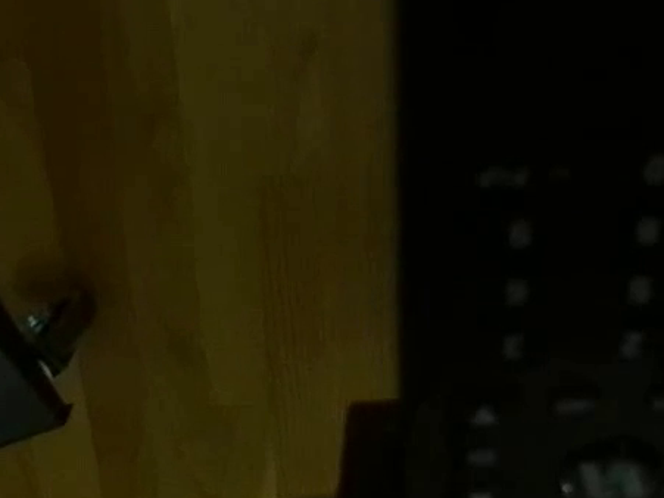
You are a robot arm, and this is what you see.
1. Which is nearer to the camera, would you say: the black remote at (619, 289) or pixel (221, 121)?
The black remote at (619, 289)
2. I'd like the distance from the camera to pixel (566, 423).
14.4 centimetres
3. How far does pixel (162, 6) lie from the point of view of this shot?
83.6 centimetres
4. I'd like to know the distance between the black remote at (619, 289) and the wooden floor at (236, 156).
76.1 centimetres
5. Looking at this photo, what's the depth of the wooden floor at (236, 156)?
88.3 centimetres
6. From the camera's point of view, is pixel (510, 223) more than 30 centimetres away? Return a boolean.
False
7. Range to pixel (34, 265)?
93.3 centimetres
